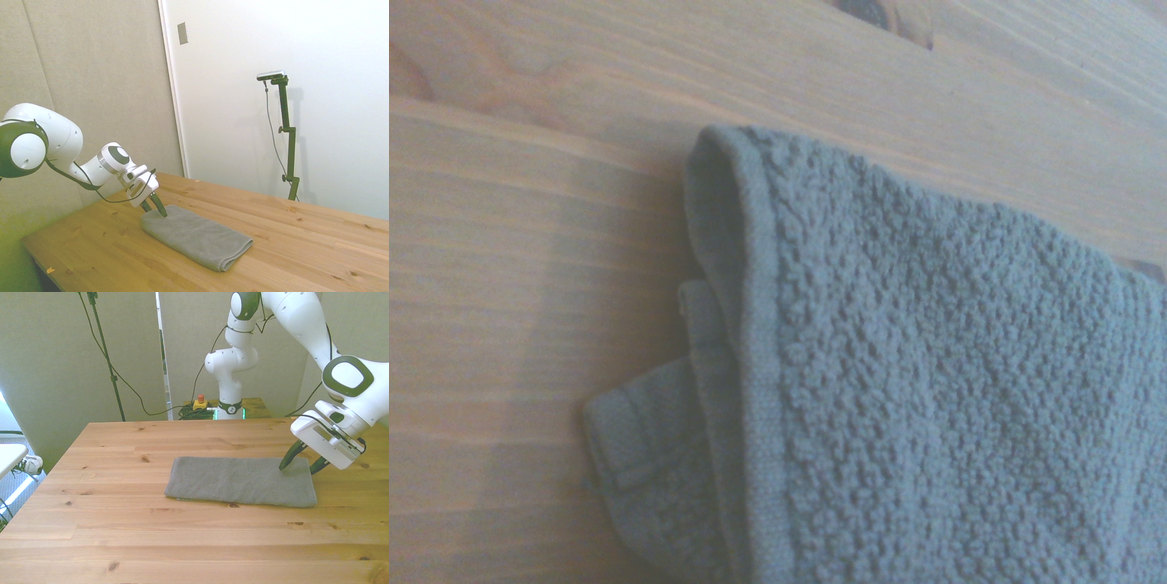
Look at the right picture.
> Where along the depth axis is pixel column 664, row 180, counting from the camera, in cm?
Roughly 14.6 cm.
> Does the gap between the lens and pixel column 666, row 54 exceed 36 cm? (yes/no)
No.
> Which would the camera see as farther away: pixel column 583, row 438 or pixel column 1137, row 254?
Farther: pixel column 1137, row 254
> Pixel column 1057, row 181: how much farther than pixel column 831, row 532, in cm?
By about 11.8 cm.
> Pixel column 737, row 170 is how far from the camera, in cm?
13.2 cm or so.
> How much is the distance from pixel column 1057, row 181 to pixel column 666, row 54, in cm?
About 14.5 cm.
